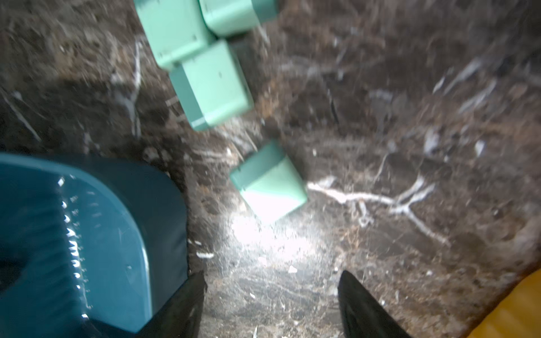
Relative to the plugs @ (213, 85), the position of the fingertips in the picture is lower.
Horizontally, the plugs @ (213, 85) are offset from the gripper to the left.
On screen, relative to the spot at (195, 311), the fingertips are higher.
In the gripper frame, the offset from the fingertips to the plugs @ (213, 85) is 1.5 inches left, 3.1 inches up and 2.9 inches forward.
